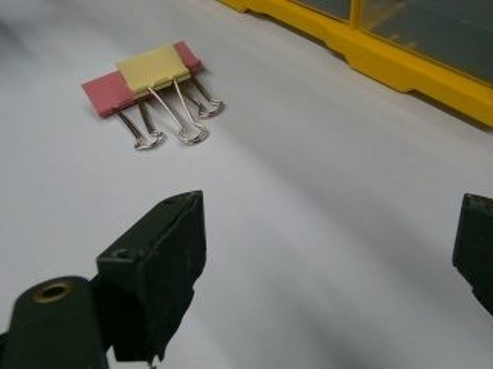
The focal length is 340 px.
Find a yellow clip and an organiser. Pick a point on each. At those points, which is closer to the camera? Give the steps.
Yellow clip: pixel (151, 69), depth: about 23.4 cm
Organiser: pixel (478, 53), depth: about 20.6 cm
Compare the depths: 20.6 < 23.4
Closer: organiser
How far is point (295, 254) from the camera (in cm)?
17.4
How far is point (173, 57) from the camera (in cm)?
24.1
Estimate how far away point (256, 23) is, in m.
0.319
